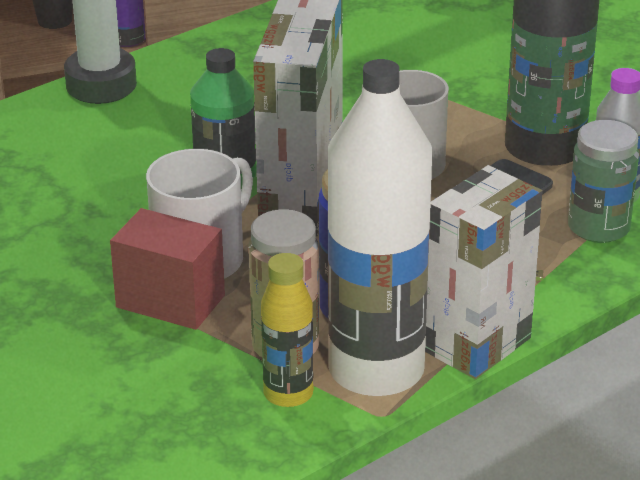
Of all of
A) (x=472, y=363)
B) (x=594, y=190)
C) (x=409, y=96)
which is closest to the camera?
(x=472, y=363)

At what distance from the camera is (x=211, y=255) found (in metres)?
1.68

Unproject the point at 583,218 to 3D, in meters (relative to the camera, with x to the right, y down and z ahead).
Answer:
(0.262, -0.021, 1.785)

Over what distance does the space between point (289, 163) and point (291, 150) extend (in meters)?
0.01

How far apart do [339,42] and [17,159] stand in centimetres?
37.7

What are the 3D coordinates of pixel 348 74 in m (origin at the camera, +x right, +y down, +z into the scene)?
(0.033, -0.192, 2.082)

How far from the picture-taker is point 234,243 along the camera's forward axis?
174.5 cm

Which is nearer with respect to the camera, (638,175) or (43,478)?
(43,478)

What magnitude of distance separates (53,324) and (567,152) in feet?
1.92

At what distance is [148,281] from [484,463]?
3.759ft

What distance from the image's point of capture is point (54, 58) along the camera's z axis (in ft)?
10.23

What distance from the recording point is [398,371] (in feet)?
5.24

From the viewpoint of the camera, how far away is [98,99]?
6.637ft

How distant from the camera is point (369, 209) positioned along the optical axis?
4.898 ft

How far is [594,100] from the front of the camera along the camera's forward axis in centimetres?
203.1

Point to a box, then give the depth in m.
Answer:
(297, 103), 1.725 m

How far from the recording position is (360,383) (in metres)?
1.60

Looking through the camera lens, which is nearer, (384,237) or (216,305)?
(384,237)
